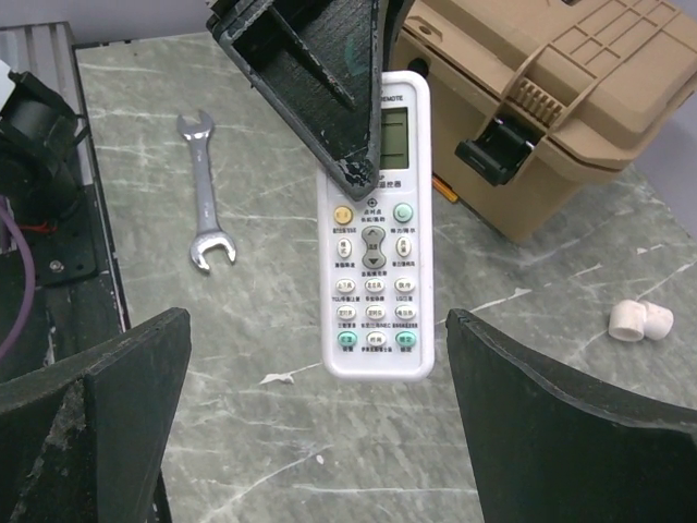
**Question:** Am I to the right of the white remote control, meaning I should slide left?
**Answer:** no

**Question:** Am I to the right of the silver wrench, meaning I should slide left?
**Answer:** yes

**Question:** How far should the end effector advance along its axis to be level with the silver wrench?
**Answer:** ~26.6cm

**Question:** Looking down the gripper's axis, how far ahead of the tips is the white remote control?
**Answer:** ~5.5cm

